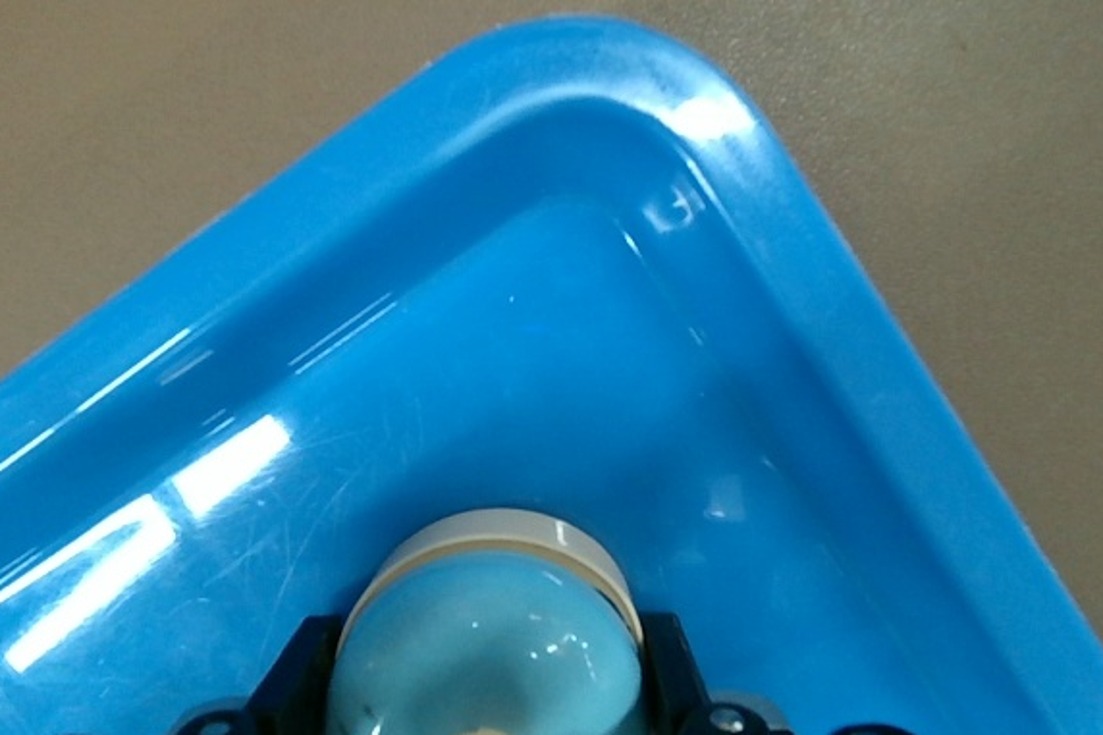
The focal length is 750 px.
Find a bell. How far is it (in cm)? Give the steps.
Position in the image: (490, 670)
Opposite edges: (334, 670), (641, 670)
Apparent span = 641 - 334 = 307 px
True span ≈ 5.3 cm
Depth = focal length × true span / apparent span = 750 × 5.3 / 307 = 12.9 cm
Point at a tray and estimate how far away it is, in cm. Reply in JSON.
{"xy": [920, 429], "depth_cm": 11.9}
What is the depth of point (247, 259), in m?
0.115
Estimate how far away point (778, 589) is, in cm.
15.0
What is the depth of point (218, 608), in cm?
15.4
